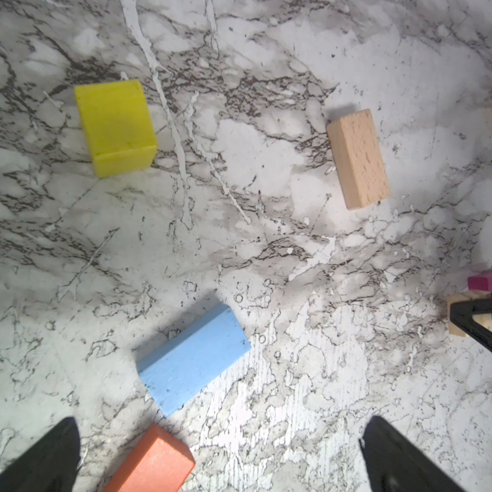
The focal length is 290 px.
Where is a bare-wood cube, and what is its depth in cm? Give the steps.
Pixel: (353, 138)
Edges: (335, 165), (381, 154)
Span in the image = √((381 - 335)² + (165 - 154)²) = 47 px
Physical span ≈ 3.2 cm
Depth = focal length · physical span / span in the image = 290 · 3.2 / 47 = 19.7 cm
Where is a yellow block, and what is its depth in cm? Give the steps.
Pixel: (112, 106)
Edges: (85, 133), (150, 116)
Span in the image = √((150 - 85)² + (133 - 116)²) = 67 px
Physical span ≈ 3.0 cm
Depth = focal length · physical span / span in the image = 290 · 3.0 / 67 = 13.0 cm
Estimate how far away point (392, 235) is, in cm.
23.2
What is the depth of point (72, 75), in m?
0.15
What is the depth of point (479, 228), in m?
0.27
